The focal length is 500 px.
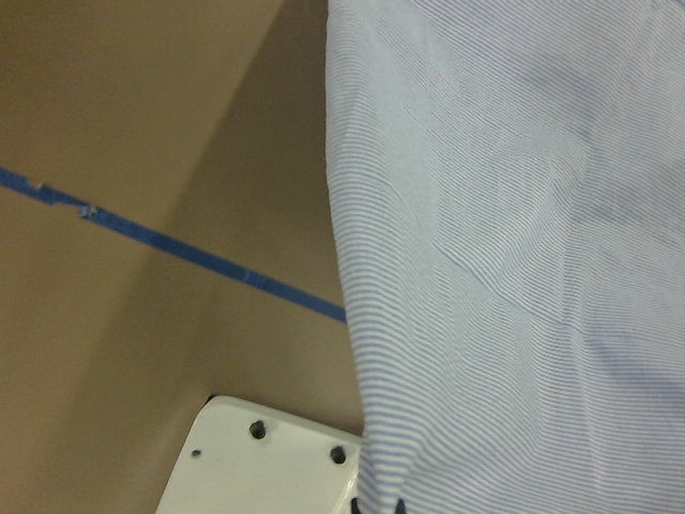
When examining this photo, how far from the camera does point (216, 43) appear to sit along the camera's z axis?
11.43 inches

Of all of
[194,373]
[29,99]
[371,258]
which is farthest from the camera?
[194,373]

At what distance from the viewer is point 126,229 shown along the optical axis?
294 mm

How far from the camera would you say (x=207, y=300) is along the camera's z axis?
31.2 cm

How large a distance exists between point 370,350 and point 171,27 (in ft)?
0.750

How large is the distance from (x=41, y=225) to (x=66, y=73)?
8.6 centimetres

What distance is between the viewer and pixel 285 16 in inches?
11.60

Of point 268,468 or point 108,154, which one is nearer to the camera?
point 108,154

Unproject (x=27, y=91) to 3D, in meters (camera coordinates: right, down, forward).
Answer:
(-0.175, -0.093, 0.274)

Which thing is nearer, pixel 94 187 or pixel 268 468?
pixel 94 187

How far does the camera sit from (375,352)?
0.538 feet

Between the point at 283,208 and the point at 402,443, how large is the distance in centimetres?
19.5

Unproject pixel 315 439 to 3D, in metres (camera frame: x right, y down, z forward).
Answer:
(-0.019, 0.120, 0.334)

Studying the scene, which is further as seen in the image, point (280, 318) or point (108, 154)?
point (280, 318)

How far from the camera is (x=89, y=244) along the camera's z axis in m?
0.289

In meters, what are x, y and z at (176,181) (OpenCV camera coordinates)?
(-0.100, -0.047, 0.299)

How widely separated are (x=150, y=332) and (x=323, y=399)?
0.124 meters

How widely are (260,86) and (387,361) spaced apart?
0.203 metres

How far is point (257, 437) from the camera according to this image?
0.320 meters

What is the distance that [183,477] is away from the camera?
31.8 cm

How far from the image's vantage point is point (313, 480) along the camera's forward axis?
0.335 metres

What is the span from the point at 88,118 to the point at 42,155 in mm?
33

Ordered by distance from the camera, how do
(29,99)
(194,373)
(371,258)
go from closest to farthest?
(371,258) < (29,99) < (194,373)
